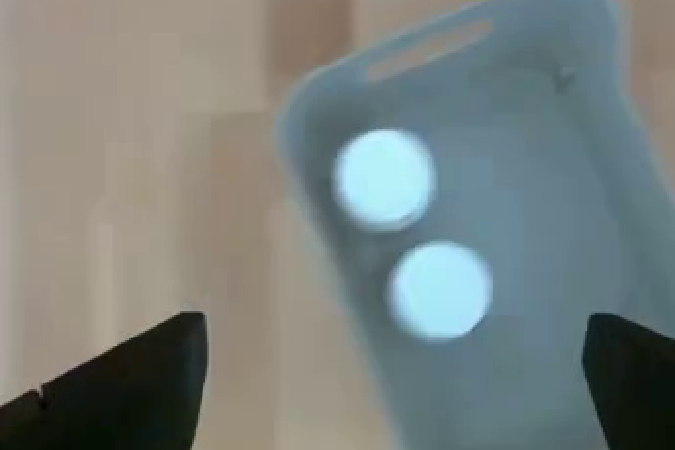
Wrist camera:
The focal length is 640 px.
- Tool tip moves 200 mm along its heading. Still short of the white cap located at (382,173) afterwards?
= no
